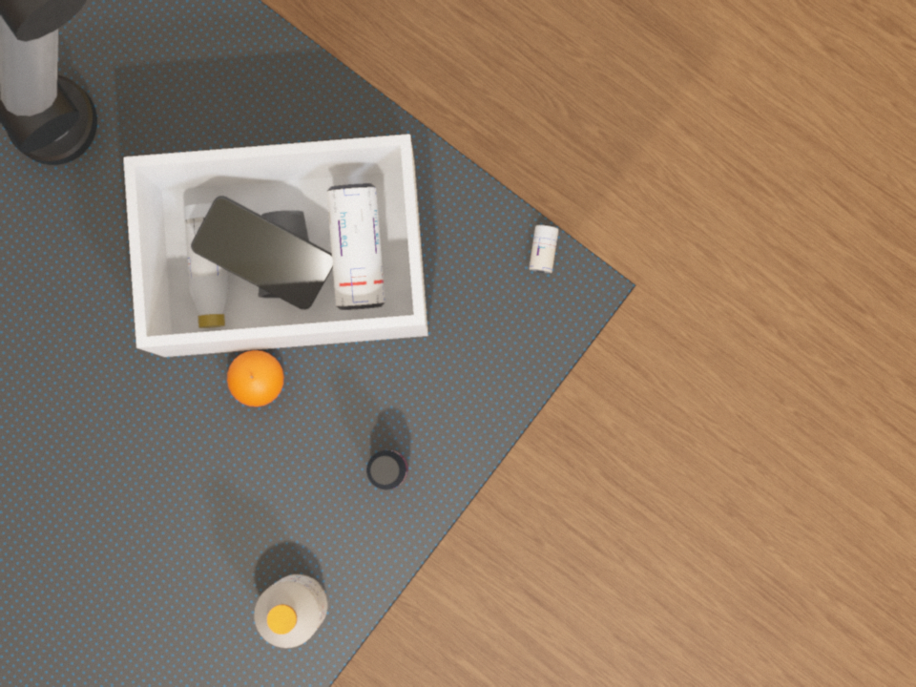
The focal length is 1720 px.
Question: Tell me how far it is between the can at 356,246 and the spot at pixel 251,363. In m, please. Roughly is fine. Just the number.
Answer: 0.2

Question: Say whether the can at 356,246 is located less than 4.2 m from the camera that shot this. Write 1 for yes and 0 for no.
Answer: 1

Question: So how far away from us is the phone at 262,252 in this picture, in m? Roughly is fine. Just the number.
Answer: 1.9

